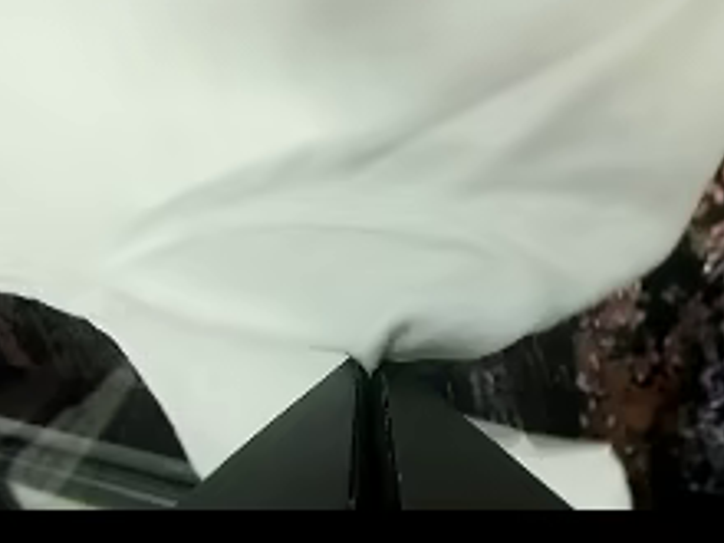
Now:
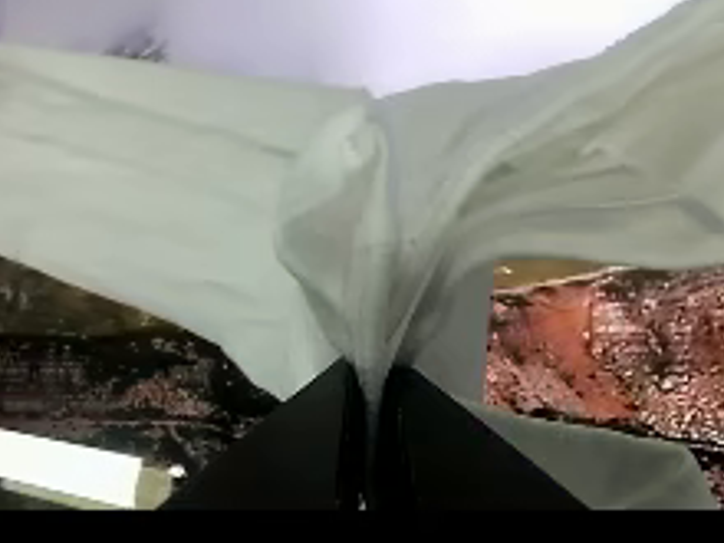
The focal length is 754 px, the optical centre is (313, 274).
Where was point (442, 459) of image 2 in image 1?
on the gripper
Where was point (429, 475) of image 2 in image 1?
on the gripper
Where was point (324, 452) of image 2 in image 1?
on the gripper
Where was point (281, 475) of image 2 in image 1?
on the gripper
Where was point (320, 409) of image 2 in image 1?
on the gripper
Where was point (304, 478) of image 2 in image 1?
on the gripper
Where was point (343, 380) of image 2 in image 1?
on the gripper
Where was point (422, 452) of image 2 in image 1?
on the gripper
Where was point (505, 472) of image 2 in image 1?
on the gripper
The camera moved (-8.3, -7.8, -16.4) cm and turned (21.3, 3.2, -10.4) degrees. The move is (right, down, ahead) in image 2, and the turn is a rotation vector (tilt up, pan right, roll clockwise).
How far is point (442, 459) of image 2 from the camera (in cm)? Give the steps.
Match in image 1: it moves with the camera, so can't triangulate
Estimated depth ≈ 11.8 cm
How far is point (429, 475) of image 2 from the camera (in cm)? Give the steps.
Match in image 1: it moves with the camera, so can't triangulate
Estimated depth ≈ 11.4 cm
